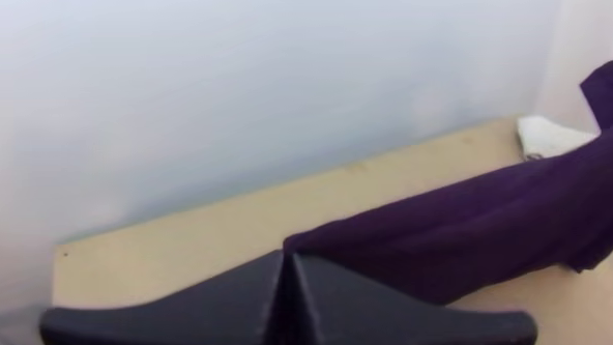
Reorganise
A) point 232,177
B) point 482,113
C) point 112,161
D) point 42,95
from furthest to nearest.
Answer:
point 482,113
point 232,177
point 112,161
point 42,95

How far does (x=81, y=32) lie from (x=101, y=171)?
23.6 centimetres

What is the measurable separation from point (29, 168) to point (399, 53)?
718 mm

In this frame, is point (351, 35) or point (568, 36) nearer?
point (351, 35)

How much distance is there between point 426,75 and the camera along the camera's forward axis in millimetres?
754

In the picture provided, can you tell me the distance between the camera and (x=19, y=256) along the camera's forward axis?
517mm

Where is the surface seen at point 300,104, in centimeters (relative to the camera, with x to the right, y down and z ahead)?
(-1.0, -12.4, 64.3)

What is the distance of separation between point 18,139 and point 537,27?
4.311 ft

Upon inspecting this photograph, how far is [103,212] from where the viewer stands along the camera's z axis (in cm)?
56.8

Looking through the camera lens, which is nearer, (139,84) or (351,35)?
(139,84)

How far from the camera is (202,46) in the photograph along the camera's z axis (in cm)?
49.8

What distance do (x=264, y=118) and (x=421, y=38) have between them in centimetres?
37.3

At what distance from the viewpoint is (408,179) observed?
2.239 feet

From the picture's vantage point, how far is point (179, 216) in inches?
23.54

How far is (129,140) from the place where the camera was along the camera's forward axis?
524 mm

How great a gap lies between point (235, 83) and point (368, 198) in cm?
30.7

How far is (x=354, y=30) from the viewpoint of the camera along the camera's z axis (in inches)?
23.76

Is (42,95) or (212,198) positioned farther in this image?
(212,198)

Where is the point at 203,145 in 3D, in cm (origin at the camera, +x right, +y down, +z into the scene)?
(-17.7, -4.6, 59.6)

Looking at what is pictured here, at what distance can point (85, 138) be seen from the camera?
0.484m

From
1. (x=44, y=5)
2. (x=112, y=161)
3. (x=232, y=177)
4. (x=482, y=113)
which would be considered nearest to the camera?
(x=44, y=5)

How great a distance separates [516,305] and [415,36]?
0.538m

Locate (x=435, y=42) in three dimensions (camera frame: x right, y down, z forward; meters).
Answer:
(0.284, -0.280, 0.710)
